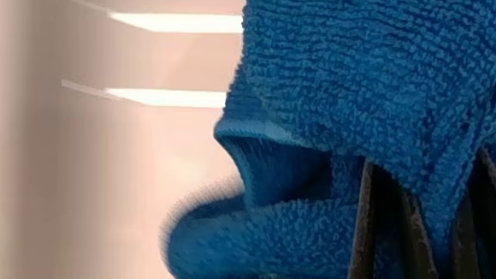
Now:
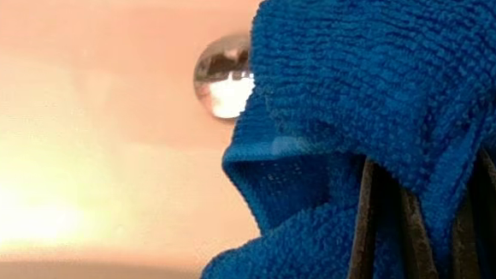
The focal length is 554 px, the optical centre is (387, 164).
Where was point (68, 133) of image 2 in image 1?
out of view
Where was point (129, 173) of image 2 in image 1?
out of view
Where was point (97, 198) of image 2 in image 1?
out of view
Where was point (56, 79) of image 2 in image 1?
out of view
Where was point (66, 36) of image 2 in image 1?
out of view
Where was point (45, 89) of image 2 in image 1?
out of view
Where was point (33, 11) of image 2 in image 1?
out of view
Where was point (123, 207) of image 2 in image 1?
out of view
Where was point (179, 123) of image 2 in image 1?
out of view
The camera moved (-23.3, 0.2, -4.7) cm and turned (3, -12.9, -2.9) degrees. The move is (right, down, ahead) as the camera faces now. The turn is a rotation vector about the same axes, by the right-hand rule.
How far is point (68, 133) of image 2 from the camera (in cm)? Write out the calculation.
Match in image 1: out of view, so can't triangulate
Estimated depth ≈ 47.7 cm
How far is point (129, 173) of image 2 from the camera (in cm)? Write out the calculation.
Match in image 1: out of view, so can't triangulate
Estimated depth ≈ 46.7 cm
